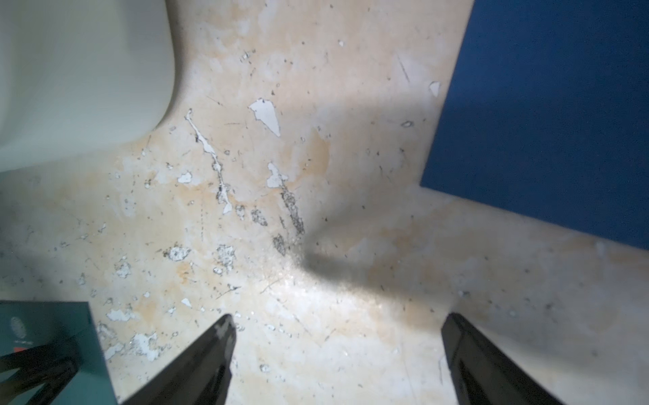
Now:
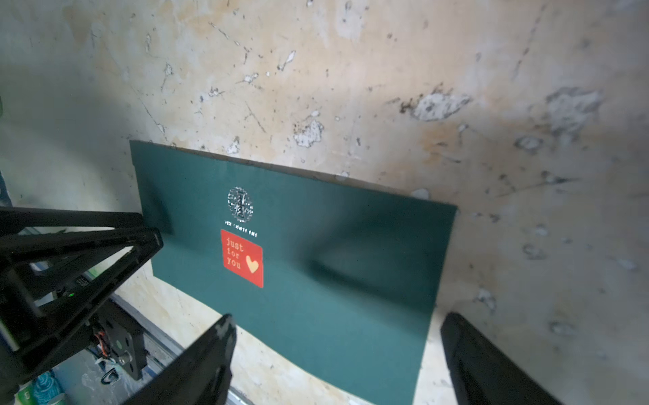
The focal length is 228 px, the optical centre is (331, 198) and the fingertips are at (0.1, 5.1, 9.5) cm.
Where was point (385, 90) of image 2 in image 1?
[154, 245]
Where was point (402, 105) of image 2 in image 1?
[163, 252]
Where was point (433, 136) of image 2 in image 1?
[181, 269]
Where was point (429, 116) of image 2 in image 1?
[176, 258]
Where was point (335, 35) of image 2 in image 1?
[123, 215]
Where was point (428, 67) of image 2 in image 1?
[169, 234]
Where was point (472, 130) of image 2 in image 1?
[195, 265]
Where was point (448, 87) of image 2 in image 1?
[180, 244]
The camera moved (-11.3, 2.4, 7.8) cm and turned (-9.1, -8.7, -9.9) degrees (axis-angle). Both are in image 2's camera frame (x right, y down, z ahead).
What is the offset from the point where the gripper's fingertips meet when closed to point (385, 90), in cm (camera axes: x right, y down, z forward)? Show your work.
Match in image 1: (154, 245)
Lens distortion: small
Corrected for the turn = (154, 245) rotated by (9.1, 8.7, 9.9) degrees = (203, 181)
Shift in x = 203 − 385 = -182 px
Pixels from centre = 203 − 331 = -128 px
Depth = (focal length × move right − pixels from centre × move ahead) / shift = (228 × (-11.3) − (-128) × 7.8) / (-182) = (-2576.4 − (-998.4)) / (-182) = -1578 / (-182) = 8.7 cm
Right of the camera ≈ 2.0 cm
Down from the camera ≈ -3.8 cm
Offset = (right, down, depth) − fingertips = (2.0, -3.8, 8.7) − (0.1, 5.1, 9.5) = (1.9, -8.9, -0.8) cm
If I closed now, would that point be between the fingertips? no
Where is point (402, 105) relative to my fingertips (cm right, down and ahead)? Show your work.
Match in image 1: (163, 252)
Lens distortion: small
Corrected for the turn = (163, 252) rotated by (9.1, 8.7, 9.9) degrees = (210, 188)
Shift in x = 210 − 402 = -192 px
Pixels from centre = 210 − 331 = -121 px
Depth = (focal length × move right − pixels from centre × move ahead) / shift = (228 × (-11.3) − (-121) × 7.8) / (-192) = (-2576.4 − (-943.8)) / (-192) = -1632.6 / (-192) = 8.5 cm
Right of the camera ≈ 2.7 cm
Down from the camera ≈ -3.2 cm
Offset = (right, down, depth) − fingertips = (2.7, -3.2, 8.5) − (0.1, 5.1, 9.5) = (2.6, -8.3, -1.0) cm
If I closed now, would that point be between the fingertips? no
